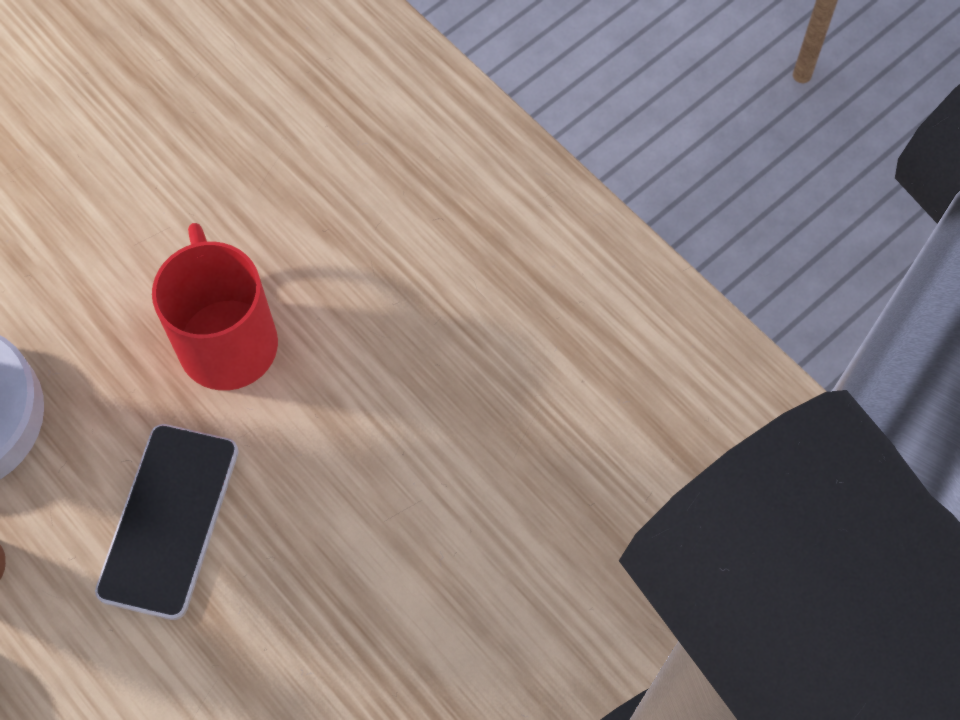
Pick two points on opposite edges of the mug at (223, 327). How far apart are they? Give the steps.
Physical size ≈ 11.7 cm
Opposite edges: (185, 247), (250, 383)
Size in the image = √((250 − 185)² + (383 − 247)²) = 151 px
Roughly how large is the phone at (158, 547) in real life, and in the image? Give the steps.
Physical size ≈ 14.2 cm
Opposite edges: (137, 611), (197, 431)
Size in the image = √((197 − 137)² + (611 − 431)²) = 190 px
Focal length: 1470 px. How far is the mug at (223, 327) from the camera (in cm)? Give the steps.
Distance from the camera = focal length × physical size / size in the image = 1470 × 11.7 / 151 = 113.9 cm
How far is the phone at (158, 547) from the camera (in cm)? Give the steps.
Distance from the camera = focal length × physical size / size in the image = 1470 × 14.2 / 190 = 109.9 cm
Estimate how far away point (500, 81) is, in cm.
215.7
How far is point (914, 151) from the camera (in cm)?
66.9
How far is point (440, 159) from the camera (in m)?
1.223
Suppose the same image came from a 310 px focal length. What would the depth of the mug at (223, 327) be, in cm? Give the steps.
Distance from the camera = focal length × physical size / size in the image = 310 × 11.7 / 151 = 24.0 cm
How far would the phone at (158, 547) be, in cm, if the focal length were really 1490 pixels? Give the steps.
Distance from the camera = focal length × physical size / size in the image = 1490 × 14.2 / 190 = 111.4 cm
